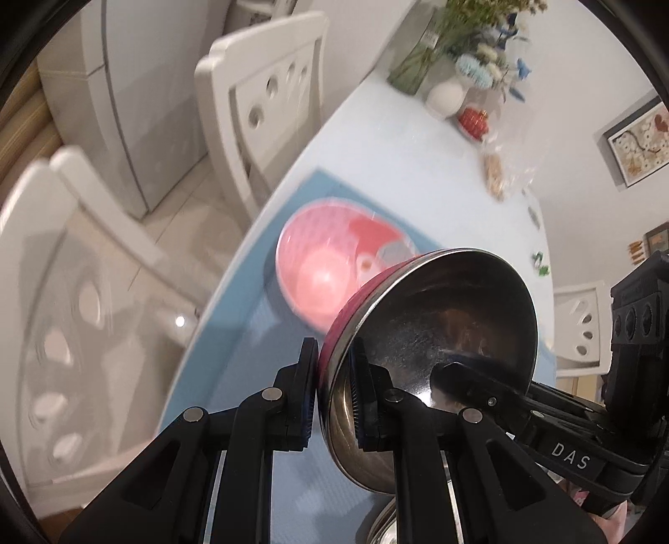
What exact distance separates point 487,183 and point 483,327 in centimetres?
55.5

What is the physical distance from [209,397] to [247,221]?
277mm

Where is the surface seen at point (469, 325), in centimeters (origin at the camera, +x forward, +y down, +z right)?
(14.9, 3.0, 9.0)

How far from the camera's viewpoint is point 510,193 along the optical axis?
52.6cm

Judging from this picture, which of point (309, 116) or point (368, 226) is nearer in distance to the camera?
point (368, 226)

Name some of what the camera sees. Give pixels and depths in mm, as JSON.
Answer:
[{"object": "pink patterned bowl", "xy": [330, 268], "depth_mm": 292}, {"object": "red dish", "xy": [475, 119], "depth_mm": 528}, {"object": "snack bag", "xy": [496, 172], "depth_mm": 519}, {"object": "pale table", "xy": [402, 151], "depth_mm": 434}]

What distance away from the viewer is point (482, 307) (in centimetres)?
14.3

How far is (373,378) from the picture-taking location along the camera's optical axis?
9.0cm

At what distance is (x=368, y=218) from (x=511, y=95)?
26.82 inches

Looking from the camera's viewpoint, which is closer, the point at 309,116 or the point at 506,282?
the point at 506,282

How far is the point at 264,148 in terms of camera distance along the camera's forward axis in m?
0.366

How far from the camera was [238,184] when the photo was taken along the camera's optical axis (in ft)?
1.070

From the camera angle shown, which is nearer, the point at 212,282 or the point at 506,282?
the point at 506,282

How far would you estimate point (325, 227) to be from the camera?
0.275 m

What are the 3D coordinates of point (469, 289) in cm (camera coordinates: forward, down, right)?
(14.2, 0.6, 8.5)

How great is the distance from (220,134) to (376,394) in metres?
0.303

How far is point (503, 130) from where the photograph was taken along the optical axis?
549 millimetres

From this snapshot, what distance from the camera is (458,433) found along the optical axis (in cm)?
6.1
